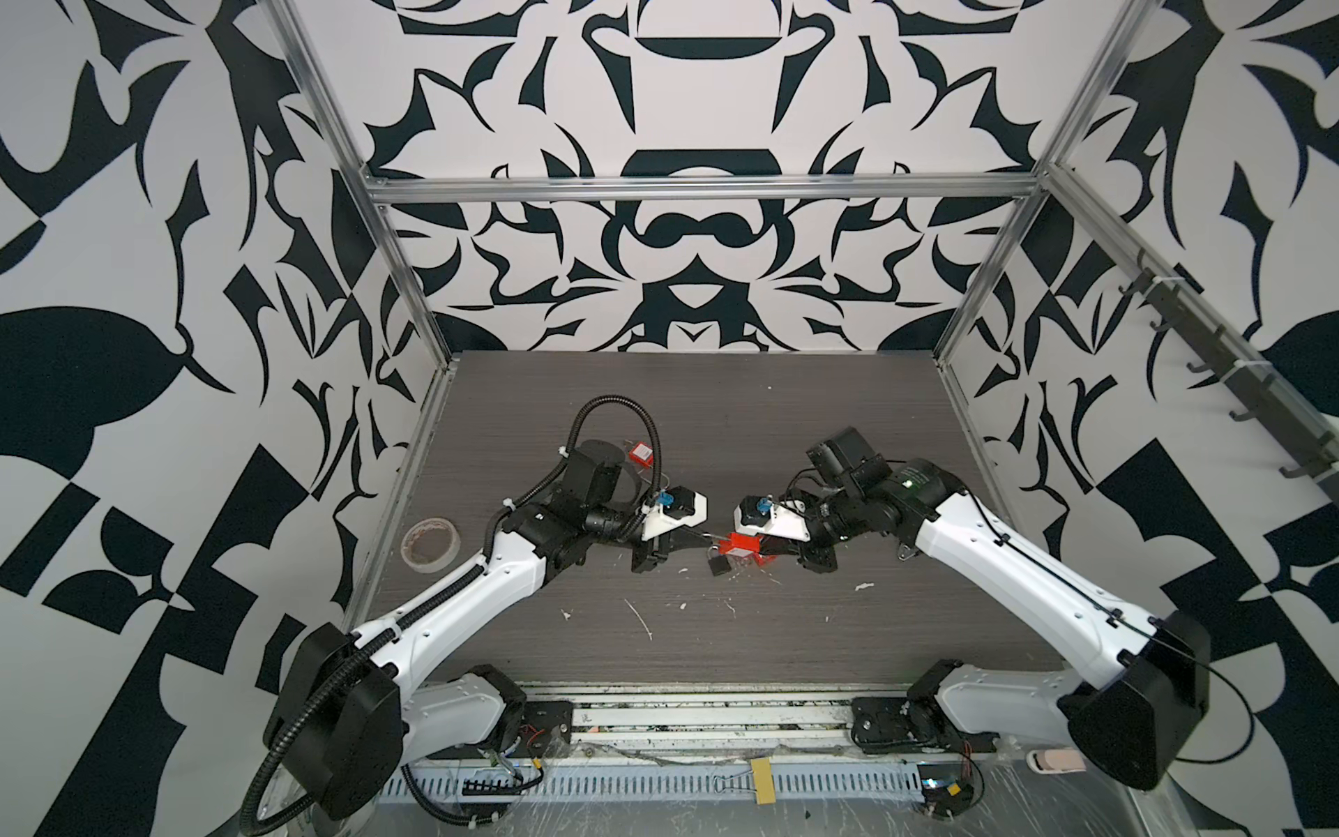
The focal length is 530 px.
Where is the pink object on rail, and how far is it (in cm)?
(1052, 761), 70.2 cm
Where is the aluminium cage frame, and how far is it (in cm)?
(1038, 182), 93.9 cm
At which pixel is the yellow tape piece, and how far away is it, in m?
(766, 794), 0.696 m
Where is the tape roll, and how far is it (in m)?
(455, 540), 0.927 m
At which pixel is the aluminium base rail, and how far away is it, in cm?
(556, 749), 73.2 cm
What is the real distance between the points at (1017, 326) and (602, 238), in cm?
84.3
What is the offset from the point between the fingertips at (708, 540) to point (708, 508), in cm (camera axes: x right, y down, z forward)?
-0.7, -6.1, -8.9
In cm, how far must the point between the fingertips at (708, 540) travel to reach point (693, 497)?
12.4
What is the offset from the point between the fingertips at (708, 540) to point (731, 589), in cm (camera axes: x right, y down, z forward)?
5.0, 12.3, 16.3
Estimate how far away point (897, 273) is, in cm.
113.0
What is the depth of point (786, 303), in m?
1.19
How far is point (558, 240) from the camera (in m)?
1.07
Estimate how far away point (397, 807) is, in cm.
69.9
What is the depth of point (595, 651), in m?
0.83
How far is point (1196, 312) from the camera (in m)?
0.66
